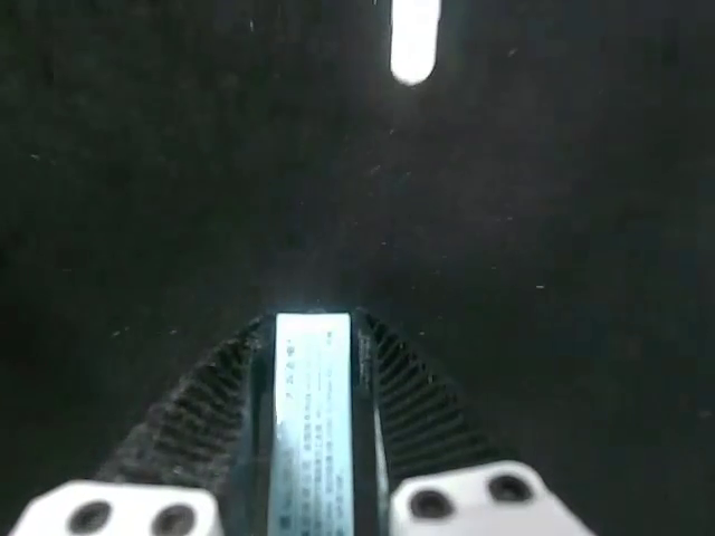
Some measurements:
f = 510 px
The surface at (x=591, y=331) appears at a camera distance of six inches.
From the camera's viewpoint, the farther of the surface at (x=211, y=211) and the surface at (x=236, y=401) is the surface at (x=211, y=211).
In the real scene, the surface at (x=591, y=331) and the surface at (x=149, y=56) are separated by six inches, point to point.
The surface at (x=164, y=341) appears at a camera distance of six inches.
